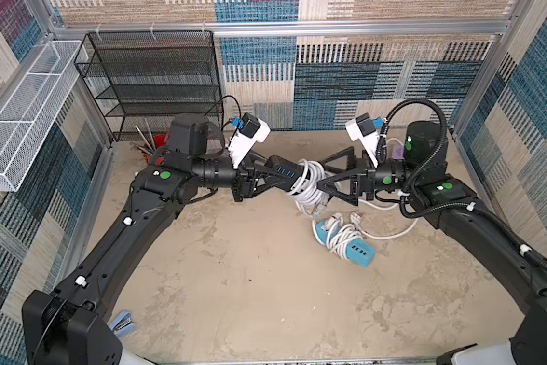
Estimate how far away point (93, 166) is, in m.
1.207
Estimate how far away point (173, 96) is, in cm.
115.3
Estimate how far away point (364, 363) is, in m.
0.824
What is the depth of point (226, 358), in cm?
80.5
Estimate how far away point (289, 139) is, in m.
1.227
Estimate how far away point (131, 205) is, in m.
0.524
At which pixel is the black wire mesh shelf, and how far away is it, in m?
(131, 76), 1.102 m
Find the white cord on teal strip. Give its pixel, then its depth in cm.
(333, 233), 91.5 cm
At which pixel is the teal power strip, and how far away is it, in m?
(359, 252), 0.889 m
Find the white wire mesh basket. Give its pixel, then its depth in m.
(4, 157), 0.720 m
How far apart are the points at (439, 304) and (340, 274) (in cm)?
23.9
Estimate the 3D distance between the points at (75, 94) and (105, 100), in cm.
9.2
